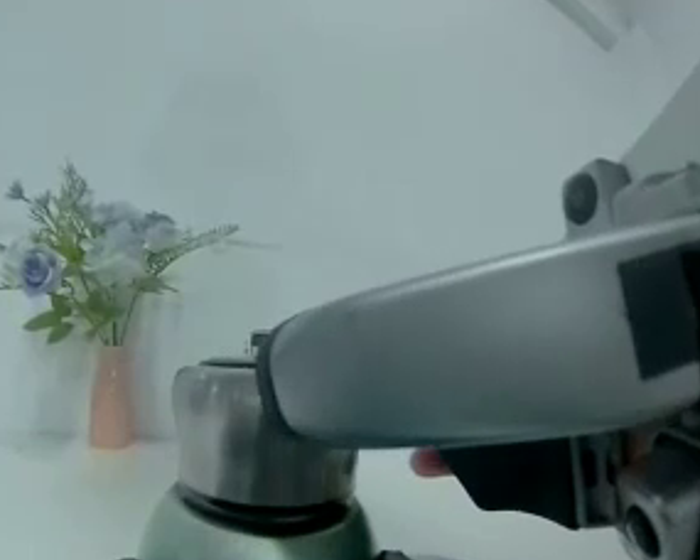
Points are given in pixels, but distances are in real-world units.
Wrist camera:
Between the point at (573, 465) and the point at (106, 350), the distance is 44.3 cm.
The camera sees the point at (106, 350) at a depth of 36.9 cm.
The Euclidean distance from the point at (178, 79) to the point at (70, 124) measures 17.1 cm.
